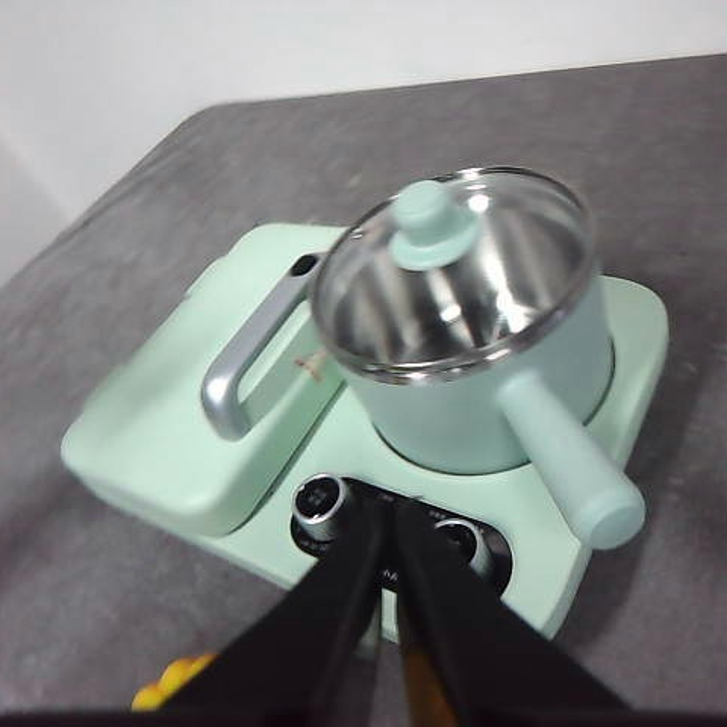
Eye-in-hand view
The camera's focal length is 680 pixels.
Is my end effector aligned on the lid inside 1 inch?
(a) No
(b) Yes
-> (a) No
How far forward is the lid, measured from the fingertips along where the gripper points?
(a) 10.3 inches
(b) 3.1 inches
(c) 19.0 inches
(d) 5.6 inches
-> (a) 10.3 inches
